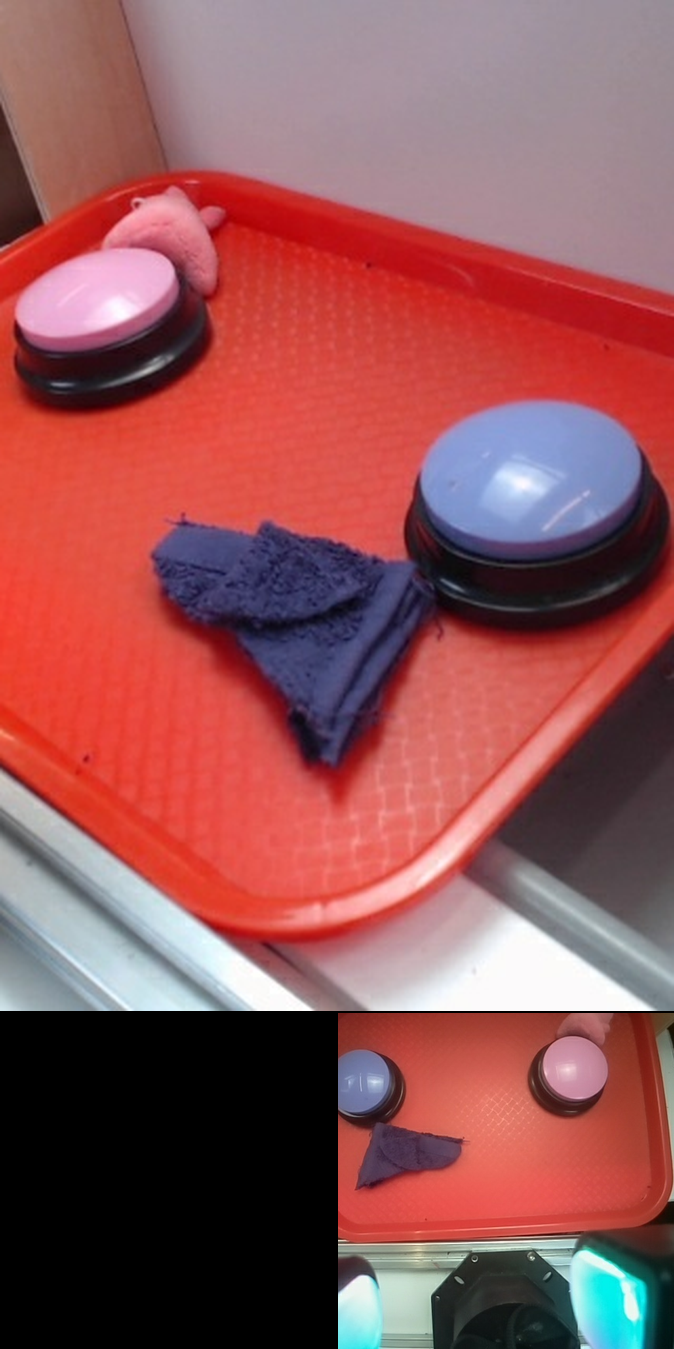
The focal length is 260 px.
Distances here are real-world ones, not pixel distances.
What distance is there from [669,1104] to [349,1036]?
1.307 ft

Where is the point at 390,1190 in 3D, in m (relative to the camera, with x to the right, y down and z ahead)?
(-0.130, 0.011, 0.277)

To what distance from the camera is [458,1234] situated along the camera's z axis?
273 millimetres

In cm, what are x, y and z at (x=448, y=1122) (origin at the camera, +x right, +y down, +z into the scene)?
(-6.4, -6.6, 28.5)

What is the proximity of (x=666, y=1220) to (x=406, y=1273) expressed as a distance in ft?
1.03

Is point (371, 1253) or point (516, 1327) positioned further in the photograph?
point (371, 1253)

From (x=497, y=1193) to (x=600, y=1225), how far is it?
11.8 centimetres

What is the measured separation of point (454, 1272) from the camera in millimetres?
266

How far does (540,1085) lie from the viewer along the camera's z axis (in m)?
0.28

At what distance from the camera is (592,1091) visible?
269 millimetres

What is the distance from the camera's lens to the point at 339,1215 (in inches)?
10.68

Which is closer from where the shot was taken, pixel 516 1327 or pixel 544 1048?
pixel 516 1327

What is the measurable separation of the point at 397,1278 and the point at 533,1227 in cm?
16.1

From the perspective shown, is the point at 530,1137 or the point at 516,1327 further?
the point at 530,1137

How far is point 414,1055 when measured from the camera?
0.28 meters

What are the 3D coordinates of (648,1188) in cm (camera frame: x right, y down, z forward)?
(16.5, 0.8, 30.5)

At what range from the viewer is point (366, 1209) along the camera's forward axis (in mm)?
275

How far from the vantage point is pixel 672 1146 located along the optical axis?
1.037 feet

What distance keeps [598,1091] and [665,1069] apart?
12.3cm

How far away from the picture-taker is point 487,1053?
0.29 metres

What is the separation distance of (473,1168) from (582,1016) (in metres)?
0.20
